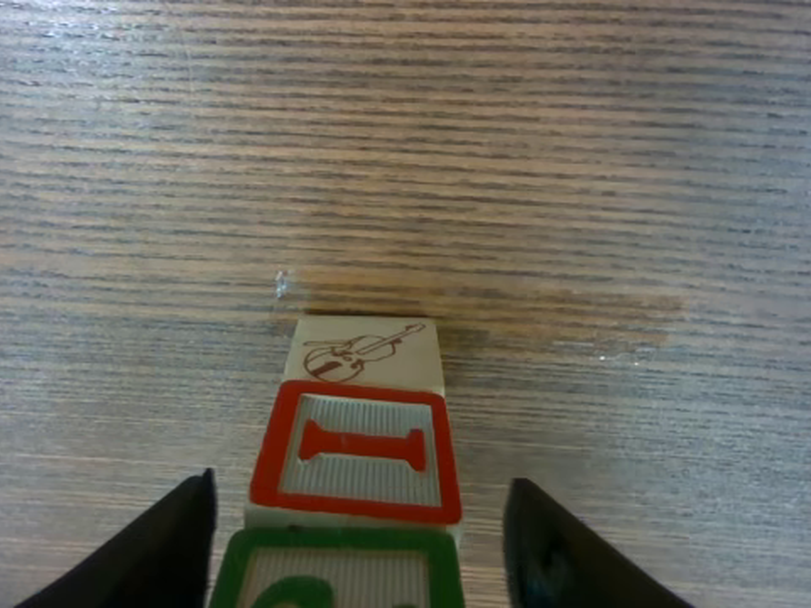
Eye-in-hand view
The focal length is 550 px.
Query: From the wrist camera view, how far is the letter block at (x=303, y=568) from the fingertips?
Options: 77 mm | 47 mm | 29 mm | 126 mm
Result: 29 mm
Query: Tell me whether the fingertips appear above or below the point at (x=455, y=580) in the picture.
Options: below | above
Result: above
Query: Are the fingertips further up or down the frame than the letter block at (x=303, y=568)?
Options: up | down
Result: up
